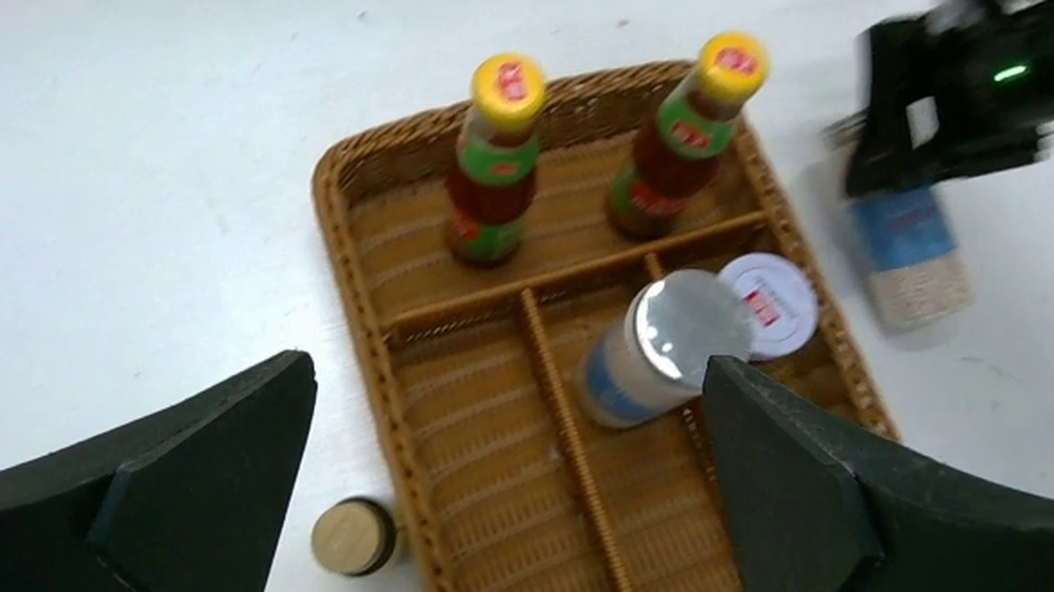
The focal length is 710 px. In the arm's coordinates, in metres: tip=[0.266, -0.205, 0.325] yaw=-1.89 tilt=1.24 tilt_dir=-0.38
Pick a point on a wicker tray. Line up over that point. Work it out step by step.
Wicker tray: at (573, 553)
Where the gripper would land: (440, 484)
Offset right in the picture ≈ 0.084 m
Offset up in the picture ≈ -0.040 m
Picture right, in the arm's axes = (cos(yaw), sin(yaw)) = (cos(-1.89), sin(-1.89)) = (-0.314, -0.949)
Picture up, in the arm's axes = (-sin(yaw), cos(yaw)) = (0.949, -0.314)
Move = offset right * picture right + offset up * picture up = 0.084 * (-0.314, -0.949) + (-0.040) * (0.949, -0.314) = (-0.064, -0.067) m
Target = tip + move = (0.266, -0.205) + (-0.064, -0.067) = (0.202, -0.272) m
Length of the move = sqrt((-0.064)^2 + (-0.067)^2) = 0.093 m
Lined up before moving (within 0.02 m)? 0.093 >= 0.02, so no
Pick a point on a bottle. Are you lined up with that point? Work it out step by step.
Bottle: at (677, 148)
Where the gripper would land: (440, 484)
Offset right in the picture ≈ 0.113 m
Offset up in the picture ≈ 0.168 m
Picture right, in the arm's axes = (cos(yaw), sin(yaw)) = (cos(-1.89), sin(-1.89)) = (-0.314, -0.949)
Picture up, in the arm's axes = (-sin(yaw), cos(yaw)) = (0.949, -0.314)
Move = offset right * picture right + offset up * picture up = 0.113 * (-0.314, -0.949) + 0.168 * (0.949, -0.314) = (0.124, -0.160) m
Target = tip + move = (0.266, -0.205) + (0.124, -0.160) = (0.390, -0.365) m
Length of the move = sqrt(0.124^2 + (-0.160)^2) = 0.202 m
Lined up (within 0.02 m)? 0.202 >= 0.02, so no
